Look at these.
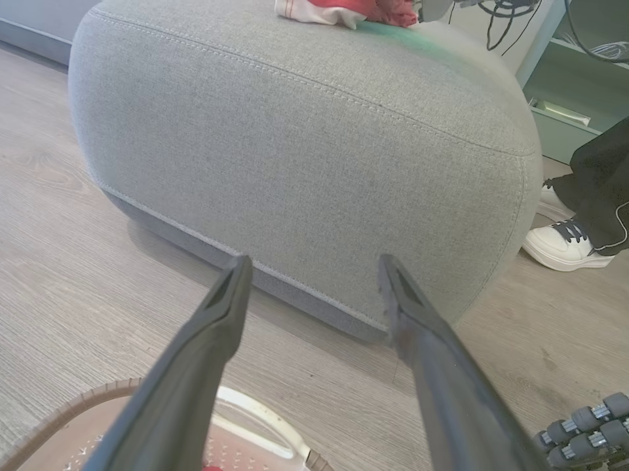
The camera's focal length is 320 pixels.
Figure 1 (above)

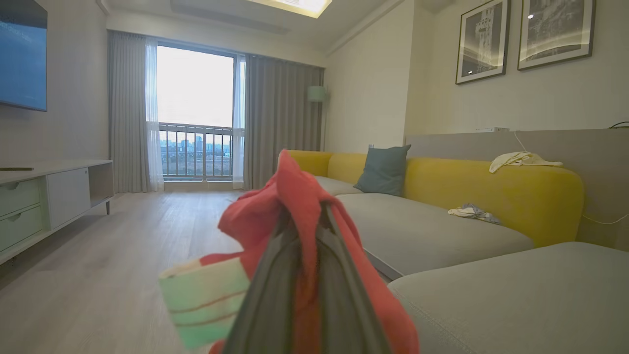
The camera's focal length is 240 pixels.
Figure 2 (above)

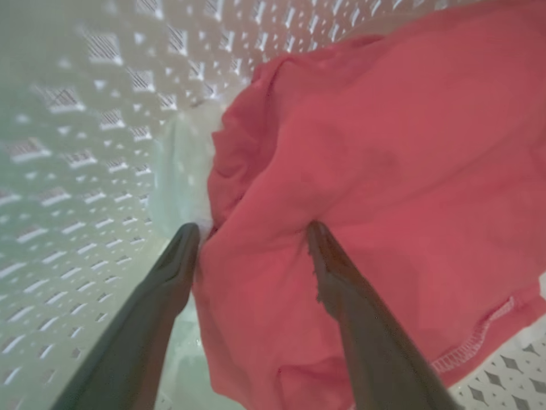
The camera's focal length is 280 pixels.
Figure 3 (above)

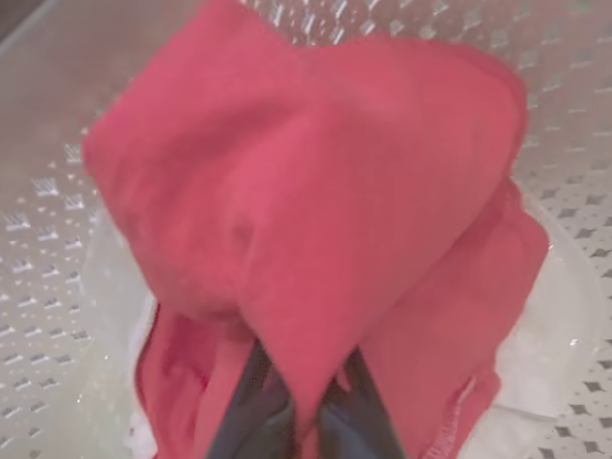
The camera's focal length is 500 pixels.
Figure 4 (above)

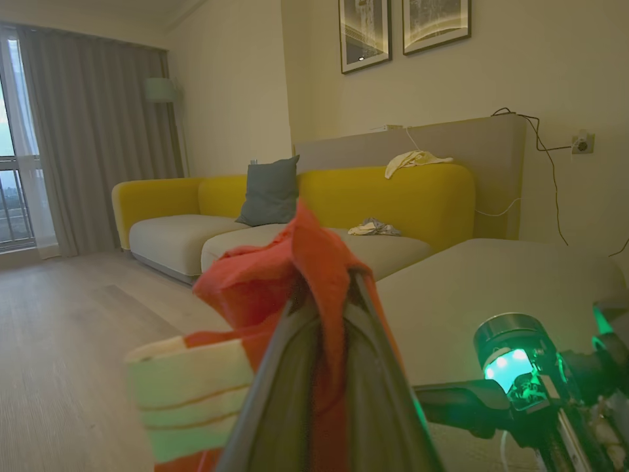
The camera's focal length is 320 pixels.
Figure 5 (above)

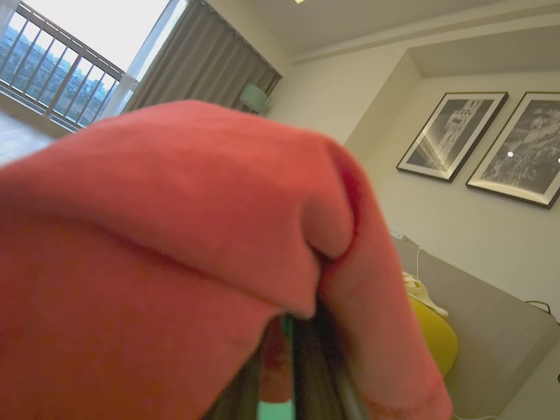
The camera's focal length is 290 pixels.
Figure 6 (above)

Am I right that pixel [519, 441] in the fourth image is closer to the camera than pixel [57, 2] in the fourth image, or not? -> Yes.
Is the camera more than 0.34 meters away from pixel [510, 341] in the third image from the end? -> No.
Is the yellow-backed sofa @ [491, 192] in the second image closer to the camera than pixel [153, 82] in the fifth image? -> Yes.
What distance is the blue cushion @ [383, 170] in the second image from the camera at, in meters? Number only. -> 2.00
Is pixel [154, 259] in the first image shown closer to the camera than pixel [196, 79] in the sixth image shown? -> Yes.
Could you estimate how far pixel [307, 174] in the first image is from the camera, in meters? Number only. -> 0.30
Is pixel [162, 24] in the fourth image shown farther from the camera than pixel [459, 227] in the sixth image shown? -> No.
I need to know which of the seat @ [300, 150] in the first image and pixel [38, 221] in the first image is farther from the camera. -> pixel [38, 221] in the first image
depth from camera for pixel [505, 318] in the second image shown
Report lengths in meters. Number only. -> 0.46
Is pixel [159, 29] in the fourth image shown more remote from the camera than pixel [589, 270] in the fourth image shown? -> Yes.
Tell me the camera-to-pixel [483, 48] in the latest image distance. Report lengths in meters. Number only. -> 1.72
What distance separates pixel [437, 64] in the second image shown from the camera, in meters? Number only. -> 2.37
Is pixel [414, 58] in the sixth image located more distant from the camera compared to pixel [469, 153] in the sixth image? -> Yes.
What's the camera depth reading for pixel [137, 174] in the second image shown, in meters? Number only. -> 2.97
